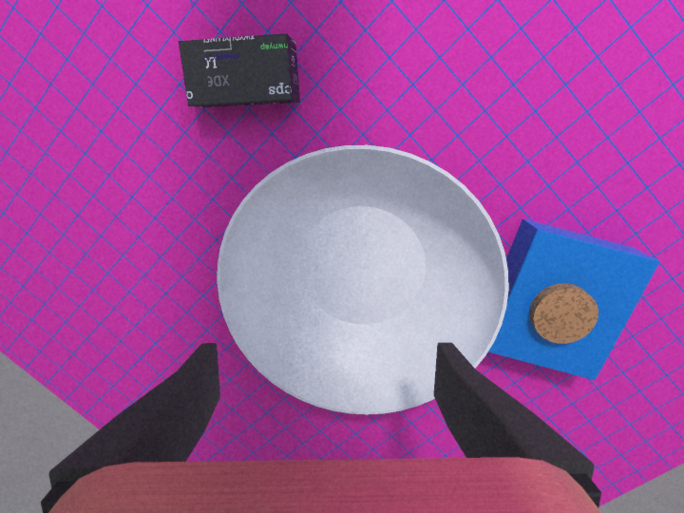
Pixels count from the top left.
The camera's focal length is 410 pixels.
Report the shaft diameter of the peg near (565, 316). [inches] 1.2
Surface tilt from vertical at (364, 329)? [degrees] 62
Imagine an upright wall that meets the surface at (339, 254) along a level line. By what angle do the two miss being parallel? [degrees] 90
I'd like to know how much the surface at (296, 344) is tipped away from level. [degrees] 42
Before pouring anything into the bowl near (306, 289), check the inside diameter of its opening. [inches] 5.6
